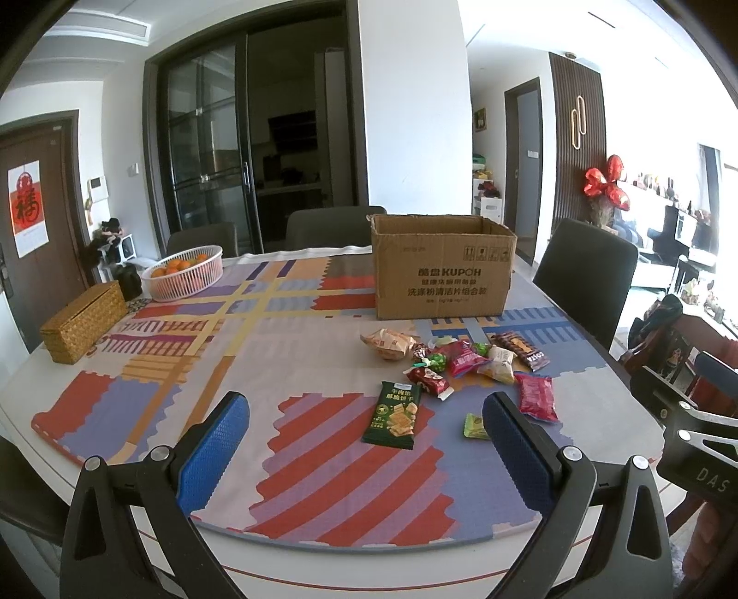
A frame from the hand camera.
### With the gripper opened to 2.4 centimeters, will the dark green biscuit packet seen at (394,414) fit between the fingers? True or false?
False.

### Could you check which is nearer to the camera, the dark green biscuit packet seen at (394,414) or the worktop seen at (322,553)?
worktop

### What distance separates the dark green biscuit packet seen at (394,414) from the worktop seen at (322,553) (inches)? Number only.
6.4

